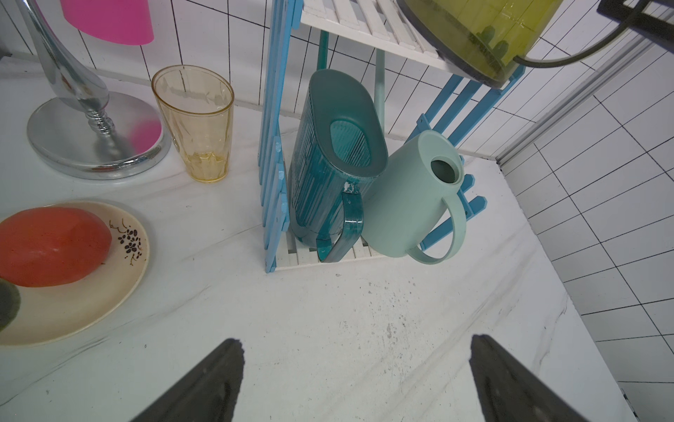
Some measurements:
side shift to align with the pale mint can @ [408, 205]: Right: 8.8 centimetres.
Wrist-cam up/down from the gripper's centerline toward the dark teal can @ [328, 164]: Up.
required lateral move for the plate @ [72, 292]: Left.
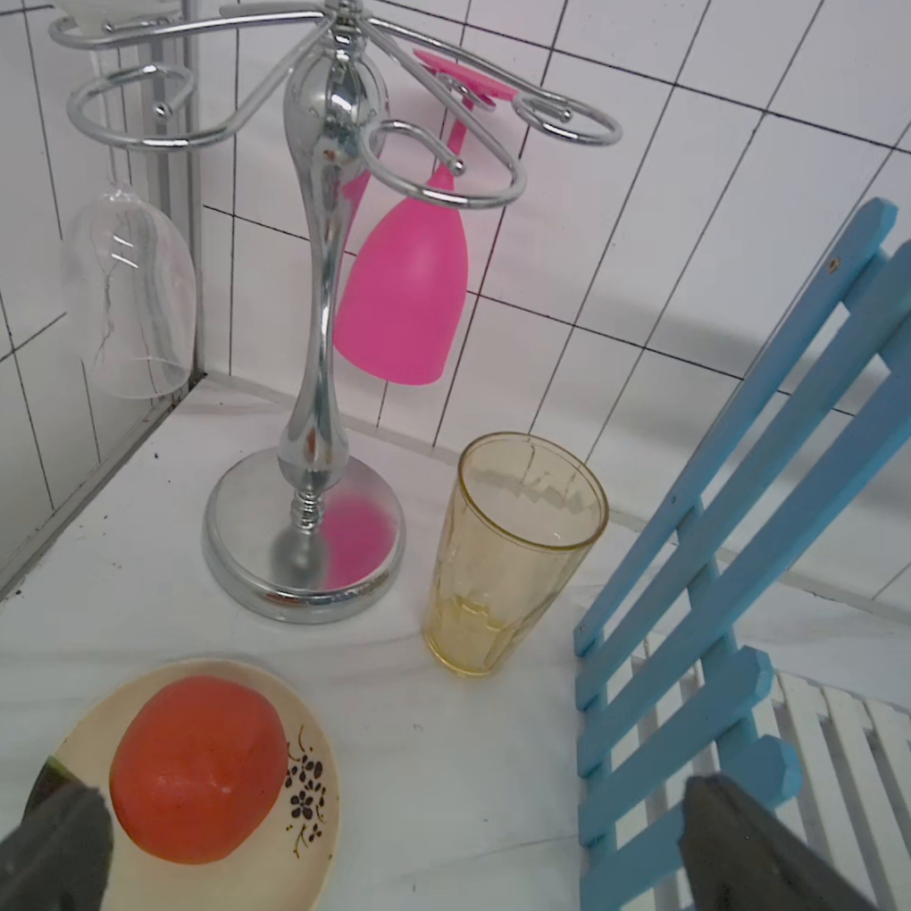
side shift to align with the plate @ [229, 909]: Left: 6.5 centimetres.
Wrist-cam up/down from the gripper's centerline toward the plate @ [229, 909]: Down.
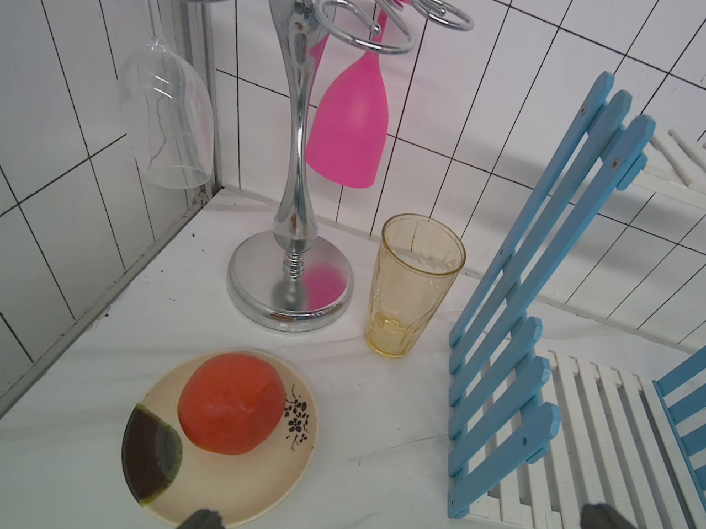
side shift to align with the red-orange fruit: Left: 11.6 centimetres.
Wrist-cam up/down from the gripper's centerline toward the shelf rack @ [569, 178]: Up.
